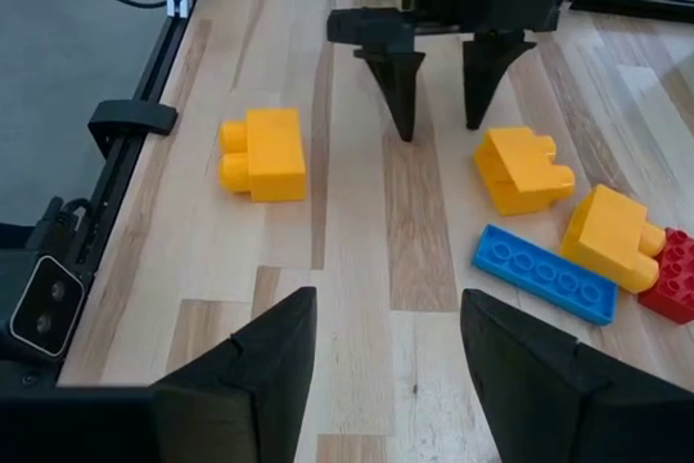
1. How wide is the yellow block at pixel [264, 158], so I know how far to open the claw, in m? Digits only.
0.055
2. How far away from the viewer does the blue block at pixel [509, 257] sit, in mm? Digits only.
286
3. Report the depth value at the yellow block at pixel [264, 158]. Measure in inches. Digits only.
11.2
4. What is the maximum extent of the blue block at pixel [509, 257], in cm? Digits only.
9.7
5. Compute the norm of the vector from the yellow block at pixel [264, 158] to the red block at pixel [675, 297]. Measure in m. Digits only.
0.294
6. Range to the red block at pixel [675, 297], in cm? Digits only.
27.8
